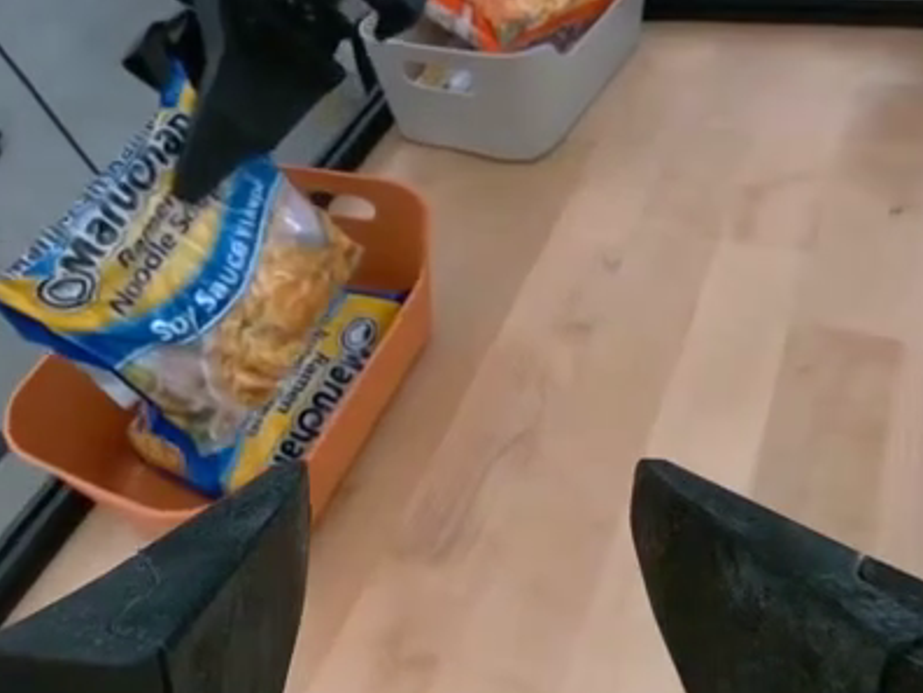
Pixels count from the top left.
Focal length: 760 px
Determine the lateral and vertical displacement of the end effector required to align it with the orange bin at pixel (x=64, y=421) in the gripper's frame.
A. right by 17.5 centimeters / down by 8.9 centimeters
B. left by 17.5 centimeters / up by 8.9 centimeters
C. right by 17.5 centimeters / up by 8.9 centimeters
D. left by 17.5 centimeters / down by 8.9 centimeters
D
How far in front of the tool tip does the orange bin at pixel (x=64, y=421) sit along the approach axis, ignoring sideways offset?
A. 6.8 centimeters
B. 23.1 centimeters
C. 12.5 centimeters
B
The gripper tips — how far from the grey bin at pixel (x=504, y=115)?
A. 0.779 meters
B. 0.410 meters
B
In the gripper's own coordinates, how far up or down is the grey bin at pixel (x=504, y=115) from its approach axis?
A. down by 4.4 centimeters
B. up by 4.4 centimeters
B
